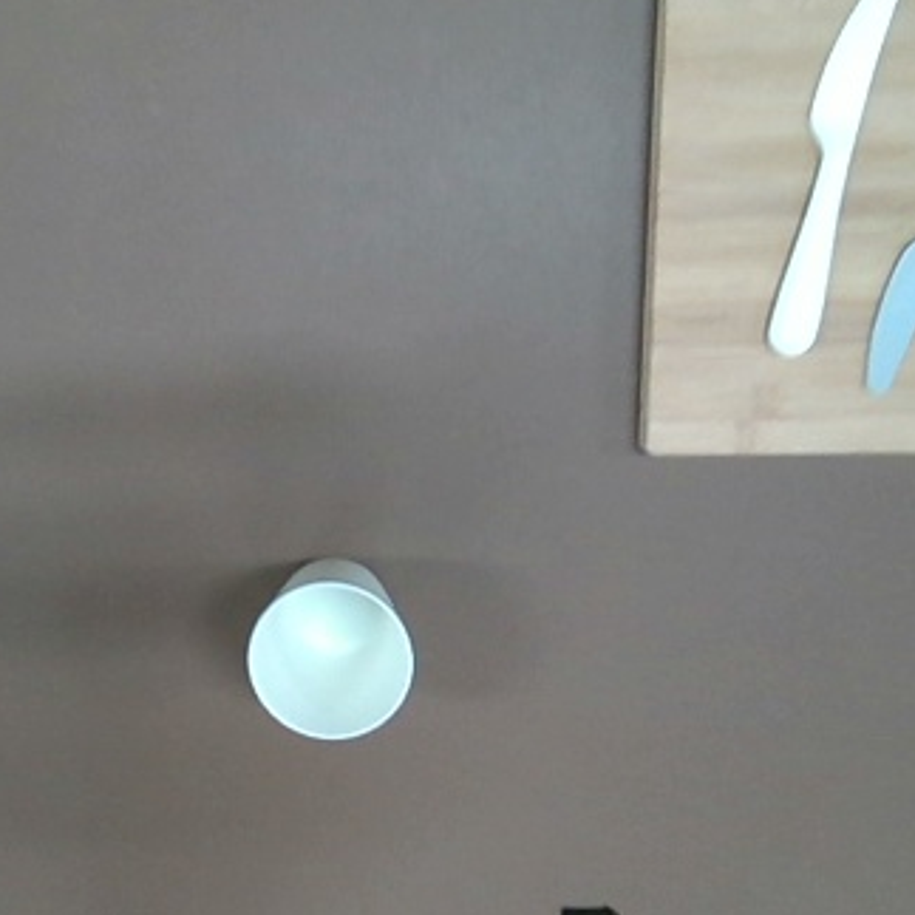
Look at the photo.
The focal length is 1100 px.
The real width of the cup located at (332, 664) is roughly eight centimetres.
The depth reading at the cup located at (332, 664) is fifty-five centimetres.
